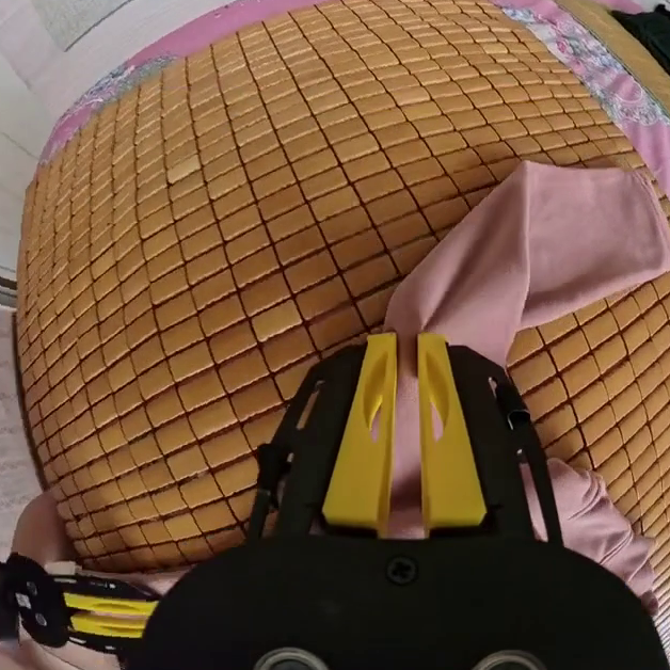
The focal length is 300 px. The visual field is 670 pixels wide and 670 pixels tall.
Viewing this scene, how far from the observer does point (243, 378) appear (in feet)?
0.69

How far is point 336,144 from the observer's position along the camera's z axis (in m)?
0.23

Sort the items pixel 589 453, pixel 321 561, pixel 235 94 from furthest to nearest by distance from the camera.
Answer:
pixel 235 94 > pixel 589 453 > pixel 321 561

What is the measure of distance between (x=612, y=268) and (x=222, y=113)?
395mm

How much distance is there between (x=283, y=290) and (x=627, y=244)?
300 mm

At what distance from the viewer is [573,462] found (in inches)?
6.54

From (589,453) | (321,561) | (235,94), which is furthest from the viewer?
(235,94)

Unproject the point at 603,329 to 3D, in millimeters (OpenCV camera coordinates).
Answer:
(211, -5, 173)

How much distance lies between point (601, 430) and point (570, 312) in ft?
0.33

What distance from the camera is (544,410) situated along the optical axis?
175mm

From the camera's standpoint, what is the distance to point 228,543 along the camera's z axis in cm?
19.9

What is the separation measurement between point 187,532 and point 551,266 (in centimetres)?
36.2

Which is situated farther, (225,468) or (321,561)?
(225,468)

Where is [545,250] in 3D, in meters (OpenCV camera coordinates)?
(0.159, -0.067, 0.186)

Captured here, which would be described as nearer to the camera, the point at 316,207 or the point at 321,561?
the point at 321,561

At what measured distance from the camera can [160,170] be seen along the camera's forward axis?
0.827ft

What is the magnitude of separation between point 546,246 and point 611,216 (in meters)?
0.09

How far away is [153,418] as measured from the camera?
220 millimetres

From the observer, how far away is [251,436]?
0.21 metres

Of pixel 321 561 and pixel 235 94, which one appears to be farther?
pixel 235 94

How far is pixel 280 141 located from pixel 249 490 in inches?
11.13

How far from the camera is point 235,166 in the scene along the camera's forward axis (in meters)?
0.24

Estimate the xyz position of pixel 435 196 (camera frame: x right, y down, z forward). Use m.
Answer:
(0.074, -0.108, 0.207)
